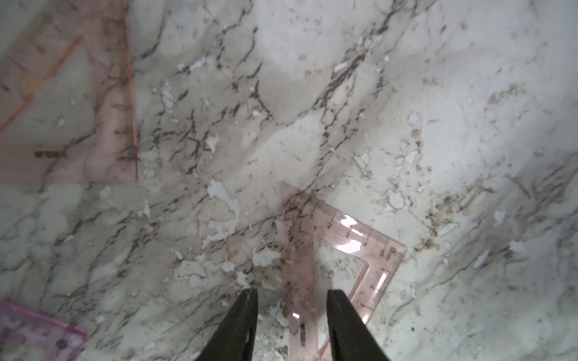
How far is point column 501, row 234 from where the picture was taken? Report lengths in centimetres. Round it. 11
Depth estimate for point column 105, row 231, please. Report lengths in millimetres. 90
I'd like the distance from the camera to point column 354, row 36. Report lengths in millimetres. 89
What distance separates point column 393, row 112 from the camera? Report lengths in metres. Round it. 0.09
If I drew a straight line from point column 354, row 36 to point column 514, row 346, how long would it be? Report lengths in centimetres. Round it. 18
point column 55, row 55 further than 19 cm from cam No
